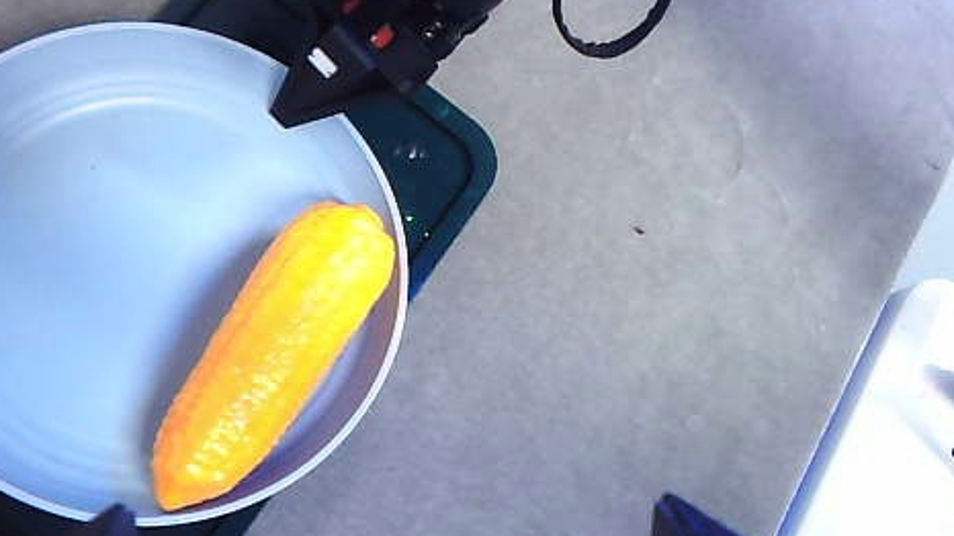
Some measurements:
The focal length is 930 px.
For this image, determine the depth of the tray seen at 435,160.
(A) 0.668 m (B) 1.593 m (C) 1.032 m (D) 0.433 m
(D)
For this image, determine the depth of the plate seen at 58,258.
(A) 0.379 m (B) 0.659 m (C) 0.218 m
(A)
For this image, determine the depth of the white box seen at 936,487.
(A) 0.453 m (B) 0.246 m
(A)
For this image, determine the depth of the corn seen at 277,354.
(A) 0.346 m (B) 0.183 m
(A)
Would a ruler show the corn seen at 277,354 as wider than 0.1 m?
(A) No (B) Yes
(A)
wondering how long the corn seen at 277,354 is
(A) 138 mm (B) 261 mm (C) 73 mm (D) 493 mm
(A)
